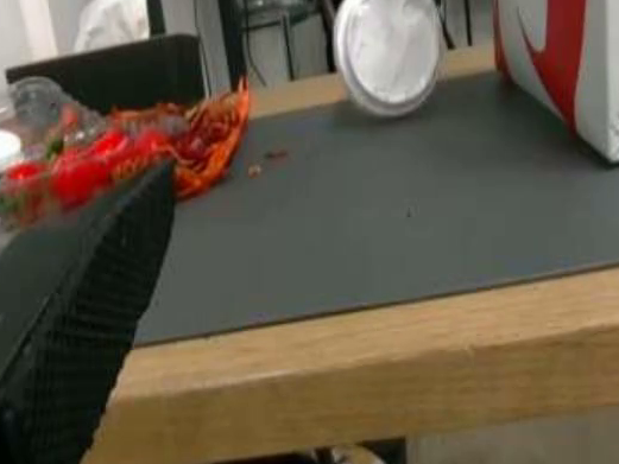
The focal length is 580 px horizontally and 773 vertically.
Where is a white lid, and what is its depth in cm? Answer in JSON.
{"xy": [387, 27], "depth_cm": 45.5}
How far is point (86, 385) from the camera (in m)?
0.084
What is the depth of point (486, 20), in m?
2.681
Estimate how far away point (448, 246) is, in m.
0.237
